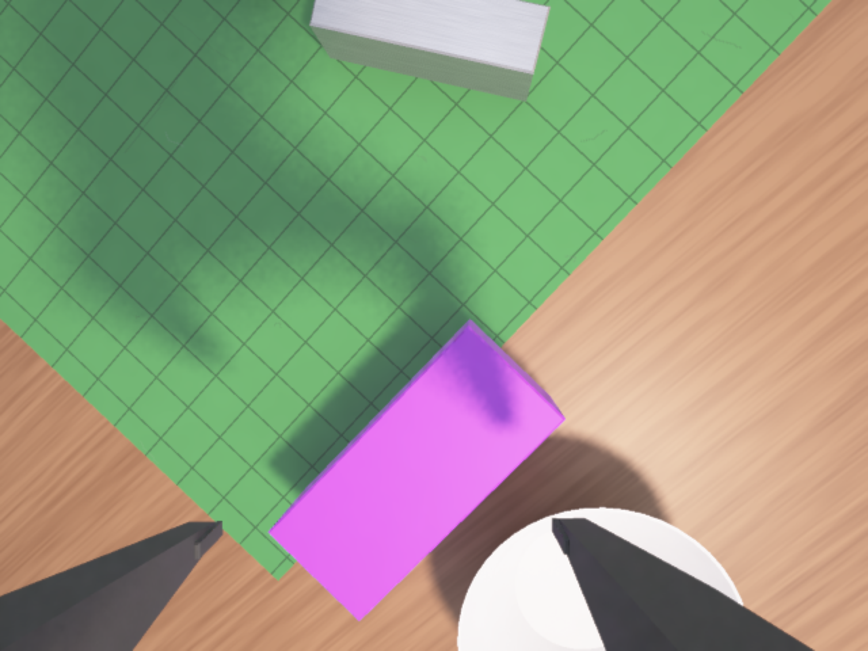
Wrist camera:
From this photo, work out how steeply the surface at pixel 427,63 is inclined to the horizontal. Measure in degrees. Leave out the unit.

90

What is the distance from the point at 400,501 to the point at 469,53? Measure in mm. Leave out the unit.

170

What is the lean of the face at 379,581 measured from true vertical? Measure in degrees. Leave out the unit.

90

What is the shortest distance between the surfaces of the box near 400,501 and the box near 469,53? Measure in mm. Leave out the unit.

96

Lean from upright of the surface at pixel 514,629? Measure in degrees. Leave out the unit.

32

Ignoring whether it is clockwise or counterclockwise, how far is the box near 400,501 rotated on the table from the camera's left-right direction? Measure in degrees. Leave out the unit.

46

